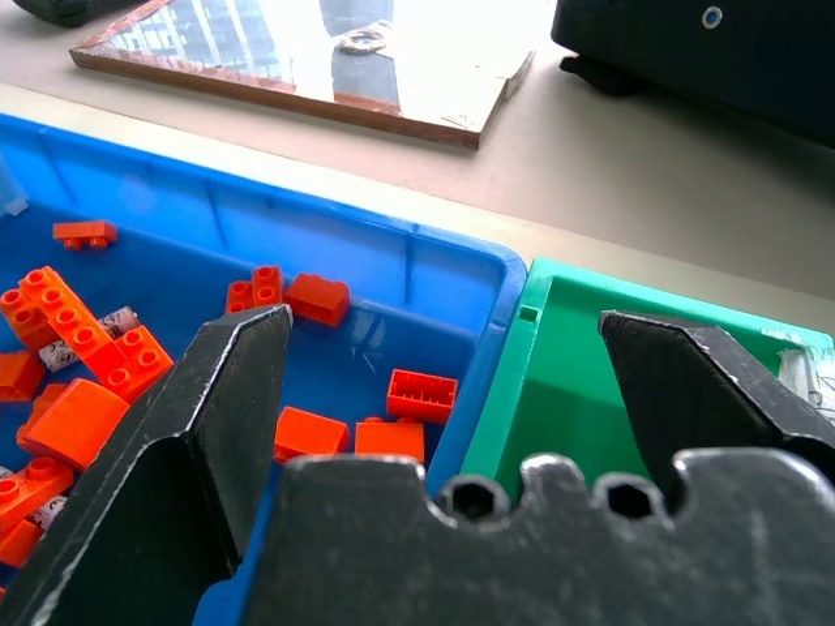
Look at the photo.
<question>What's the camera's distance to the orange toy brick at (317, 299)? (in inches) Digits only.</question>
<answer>9.9</answer>
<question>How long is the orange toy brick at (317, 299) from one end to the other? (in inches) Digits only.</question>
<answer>1.2</answer>
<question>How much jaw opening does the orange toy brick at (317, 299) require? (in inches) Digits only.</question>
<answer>0.8</answer>
